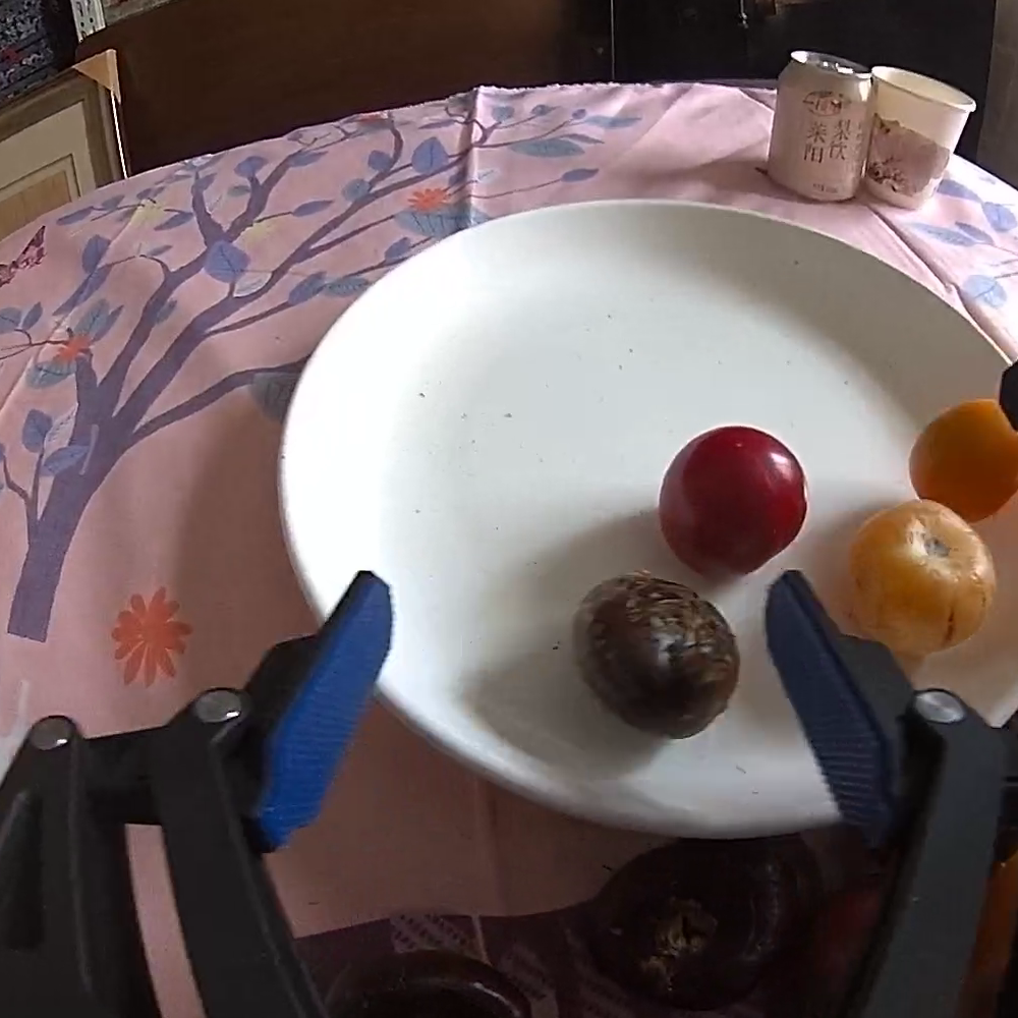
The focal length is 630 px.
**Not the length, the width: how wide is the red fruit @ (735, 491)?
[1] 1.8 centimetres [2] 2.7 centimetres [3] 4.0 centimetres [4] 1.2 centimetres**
[3]

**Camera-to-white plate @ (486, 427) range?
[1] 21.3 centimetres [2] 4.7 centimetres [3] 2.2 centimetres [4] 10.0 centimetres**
[1]

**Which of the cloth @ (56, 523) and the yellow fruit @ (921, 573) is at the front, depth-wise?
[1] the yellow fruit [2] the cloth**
[1]

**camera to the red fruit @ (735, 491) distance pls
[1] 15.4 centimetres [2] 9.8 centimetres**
[1]

